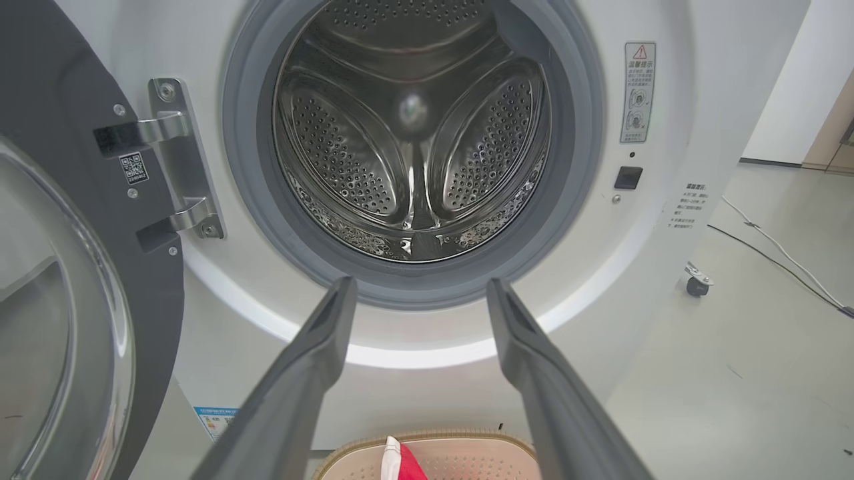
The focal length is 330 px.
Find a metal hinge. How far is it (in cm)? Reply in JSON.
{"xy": [167, 131], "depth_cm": 23.5}
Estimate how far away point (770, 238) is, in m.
1.266
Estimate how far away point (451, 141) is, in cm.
58.1
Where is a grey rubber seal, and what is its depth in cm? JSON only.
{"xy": [443, 284], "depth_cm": 35.4}
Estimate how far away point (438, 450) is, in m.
0.395
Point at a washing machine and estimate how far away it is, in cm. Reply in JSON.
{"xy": [265, 147], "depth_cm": 27.8}
